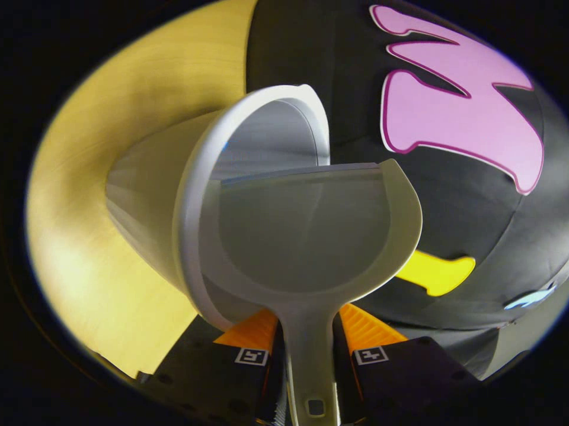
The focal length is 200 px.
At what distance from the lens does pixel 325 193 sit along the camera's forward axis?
16.3cm

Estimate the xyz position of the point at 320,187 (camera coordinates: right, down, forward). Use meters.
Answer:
(0.032, -0.026, 0.165)

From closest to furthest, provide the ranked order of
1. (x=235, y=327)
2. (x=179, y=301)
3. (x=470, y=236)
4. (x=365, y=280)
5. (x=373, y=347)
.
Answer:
(x=373, y=347), (x=235, y=327), (x=365, y=280), (x=470, y=236), (x=179, y=301)

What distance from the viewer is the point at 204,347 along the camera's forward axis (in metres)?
0.060

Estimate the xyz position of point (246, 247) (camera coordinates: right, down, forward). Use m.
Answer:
(-0.033, 0.033, 0.159)

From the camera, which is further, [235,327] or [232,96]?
[232,96]

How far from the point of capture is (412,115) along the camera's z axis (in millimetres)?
185

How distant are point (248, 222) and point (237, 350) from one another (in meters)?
0.121

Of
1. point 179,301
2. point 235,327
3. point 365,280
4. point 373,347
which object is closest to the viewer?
point 373,347

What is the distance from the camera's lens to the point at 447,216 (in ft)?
0.778

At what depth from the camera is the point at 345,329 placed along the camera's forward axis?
84 mm

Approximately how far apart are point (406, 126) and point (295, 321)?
292 millimetres

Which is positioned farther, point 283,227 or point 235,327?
point 283,227

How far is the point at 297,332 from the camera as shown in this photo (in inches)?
3.66

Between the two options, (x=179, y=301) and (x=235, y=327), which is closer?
(x=235, y=327)

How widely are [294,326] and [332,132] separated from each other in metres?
0.298

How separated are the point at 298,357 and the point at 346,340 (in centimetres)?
3.0

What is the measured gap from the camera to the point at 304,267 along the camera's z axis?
14.5cm

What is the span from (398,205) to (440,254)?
0.277m

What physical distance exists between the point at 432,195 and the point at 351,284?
23.8 cm

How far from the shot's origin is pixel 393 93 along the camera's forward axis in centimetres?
17.9

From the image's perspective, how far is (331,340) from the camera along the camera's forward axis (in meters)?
0.082

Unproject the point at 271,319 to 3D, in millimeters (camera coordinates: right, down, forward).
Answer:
(-11, 76, 103)
